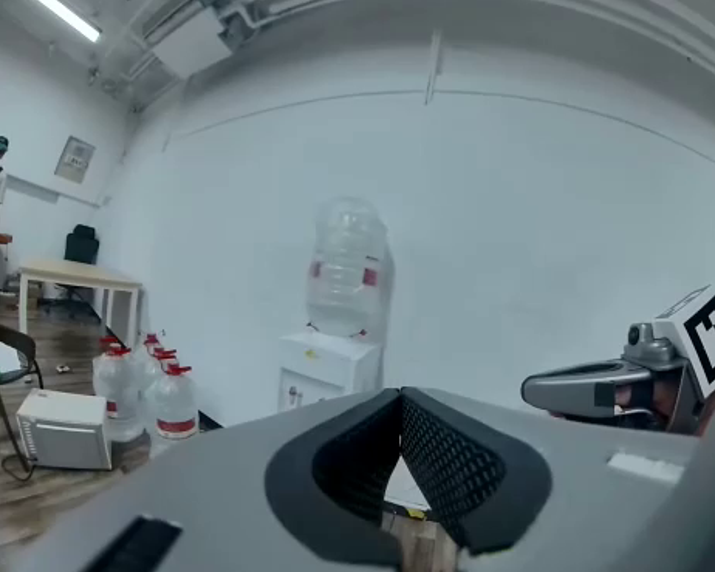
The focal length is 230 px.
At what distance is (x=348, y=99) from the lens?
1161 mm

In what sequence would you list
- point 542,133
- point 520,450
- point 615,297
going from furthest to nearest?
1. point 542,133
2. point 615,297
3. point 520,450

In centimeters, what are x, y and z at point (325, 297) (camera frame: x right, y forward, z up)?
(-10.7, 79.1, -3.9)

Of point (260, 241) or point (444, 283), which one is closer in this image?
point (444, 283)

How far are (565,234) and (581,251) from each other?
0.099m

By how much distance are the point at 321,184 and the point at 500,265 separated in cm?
95.1

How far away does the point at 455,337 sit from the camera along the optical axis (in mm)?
864

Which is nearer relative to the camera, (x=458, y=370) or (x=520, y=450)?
(x=520, y=450)

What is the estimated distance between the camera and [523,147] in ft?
2.595

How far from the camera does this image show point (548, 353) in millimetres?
718

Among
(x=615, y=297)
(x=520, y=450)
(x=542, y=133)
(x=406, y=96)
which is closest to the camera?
(x=520, y=450)

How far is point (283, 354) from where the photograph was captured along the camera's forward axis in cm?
79.5

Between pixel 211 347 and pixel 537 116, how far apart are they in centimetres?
223.5

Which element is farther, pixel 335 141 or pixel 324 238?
pixel 335 141

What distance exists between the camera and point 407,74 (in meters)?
1.036

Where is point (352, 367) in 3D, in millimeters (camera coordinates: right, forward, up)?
(-20, 704, -248)

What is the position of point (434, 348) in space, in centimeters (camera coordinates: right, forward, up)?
(30.2, 89.3, -25.8)

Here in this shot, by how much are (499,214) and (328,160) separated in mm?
903

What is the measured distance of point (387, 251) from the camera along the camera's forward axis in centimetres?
99.6

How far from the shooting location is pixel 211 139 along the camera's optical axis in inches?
64.47

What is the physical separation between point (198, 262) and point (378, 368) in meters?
1.370

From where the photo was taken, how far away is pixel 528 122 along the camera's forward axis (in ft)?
2.561

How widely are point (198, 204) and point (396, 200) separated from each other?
148.9 centimetres
